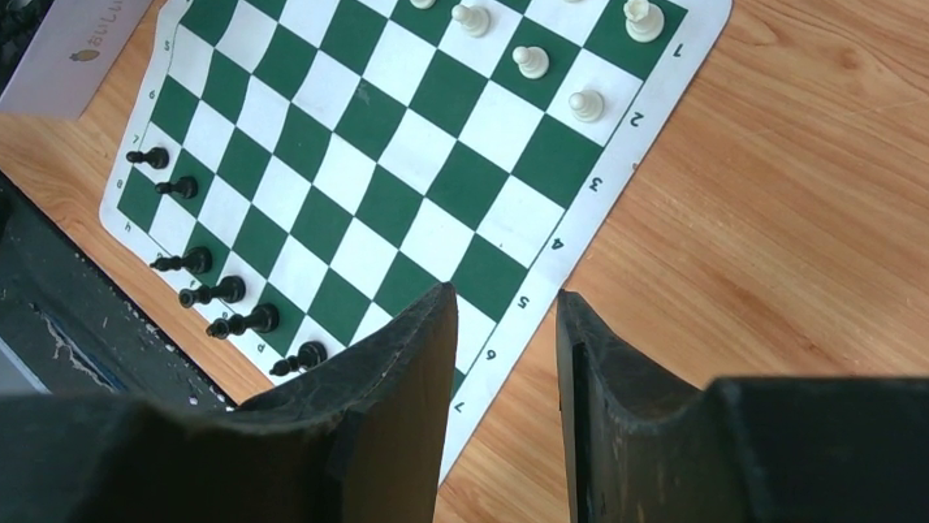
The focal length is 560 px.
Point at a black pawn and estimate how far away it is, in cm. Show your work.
Location: (185, 186)
Edges: (155, 187), (197, 187)
Apparent size = 197 - 155 = 42 px
Physical size ~ 2.8 cm
Distance = focal length * physical size / apparent size = 560 * 2.8 / 42 = 37.3 cm
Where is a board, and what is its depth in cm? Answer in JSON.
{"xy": [400, 169], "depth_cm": 32.3}
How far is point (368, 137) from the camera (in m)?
0.329
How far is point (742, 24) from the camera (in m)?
0.254
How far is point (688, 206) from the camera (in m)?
0.268
